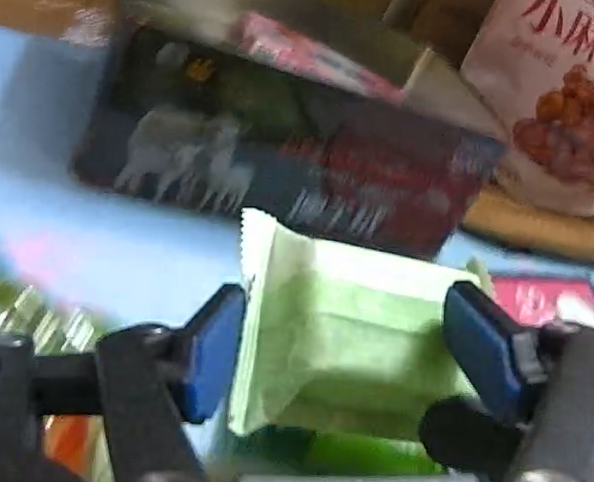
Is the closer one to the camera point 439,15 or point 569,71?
point 569,71

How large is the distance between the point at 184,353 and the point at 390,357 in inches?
2.38

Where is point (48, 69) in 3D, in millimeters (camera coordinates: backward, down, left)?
(-317, -88, 135)

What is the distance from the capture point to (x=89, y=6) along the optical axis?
36.3cm

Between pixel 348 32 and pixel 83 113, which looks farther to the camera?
pixel 348 32

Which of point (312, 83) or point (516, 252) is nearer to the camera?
point (312, 83)

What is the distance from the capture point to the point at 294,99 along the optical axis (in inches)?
10.13

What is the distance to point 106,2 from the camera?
1.199ft

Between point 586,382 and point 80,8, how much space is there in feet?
1.21

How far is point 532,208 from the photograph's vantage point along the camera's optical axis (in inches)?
17.09

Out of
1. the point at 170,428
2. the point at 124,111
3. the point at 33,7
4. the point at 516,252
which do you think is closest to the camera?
the point at 170,428

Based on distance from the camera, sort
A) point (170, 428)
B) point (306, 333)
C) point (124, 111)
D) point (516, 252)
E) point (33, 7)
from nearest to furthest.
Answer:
point (170, 428)
point (306, 333)
point (124, 111)
point (33, 7)
point (516, 252)

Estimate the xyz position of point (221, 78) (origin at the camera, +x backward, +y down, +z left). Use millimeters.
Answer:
(-244, -63, 30)

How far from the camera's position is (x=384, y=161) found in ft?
0.95

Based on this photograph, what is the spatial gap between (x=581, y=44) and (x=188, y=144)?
0.28 metres

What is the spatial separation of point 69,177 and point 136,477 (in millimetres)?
221

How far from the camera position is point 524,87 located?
15.81 inches

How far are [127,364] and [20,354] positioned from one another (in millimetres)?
19

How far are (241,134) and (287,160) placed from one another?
1.02 inches

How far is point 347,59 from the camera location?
380 millimetres

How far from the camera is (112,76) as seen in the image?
236 millimetres

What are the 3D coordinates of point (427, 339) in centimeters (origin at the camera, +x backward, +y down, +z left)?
(-15.3, 2.5, -3.1)

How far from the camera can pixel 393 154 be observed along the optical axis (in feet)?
0.94
